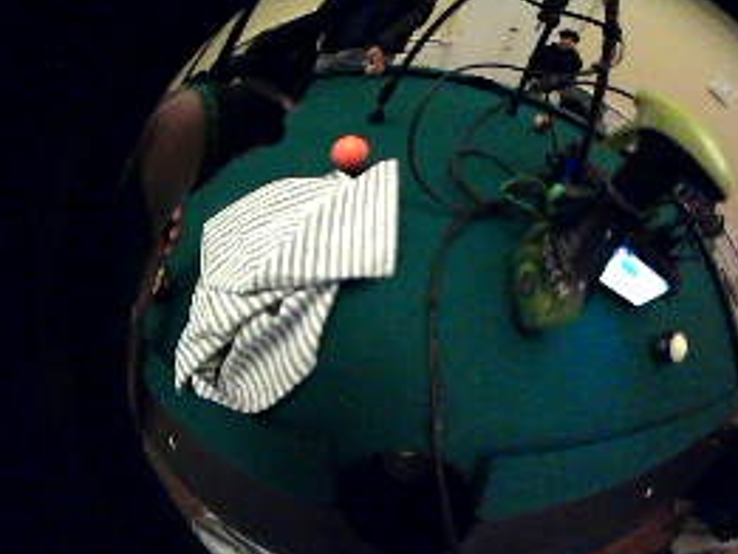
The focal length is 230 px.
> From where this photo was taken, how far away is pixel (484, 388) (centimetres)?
18.5
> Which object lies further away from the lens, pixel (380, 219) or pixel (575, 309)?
pixel (380, 219)
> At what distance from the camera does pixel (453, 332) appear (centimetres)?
21.8
